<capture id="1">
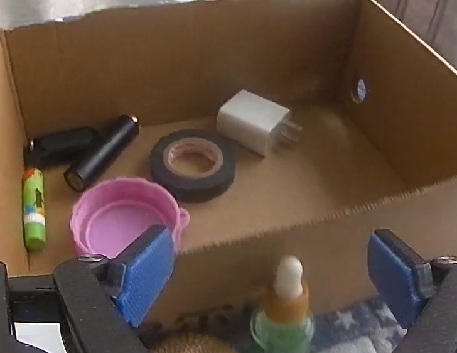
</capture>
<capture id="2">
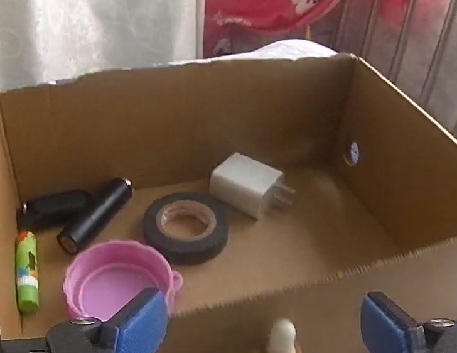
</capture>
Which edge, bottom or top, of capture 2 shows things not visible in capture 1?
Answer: Top
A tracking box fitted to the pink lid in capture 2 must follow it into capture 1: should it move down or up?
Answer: Up
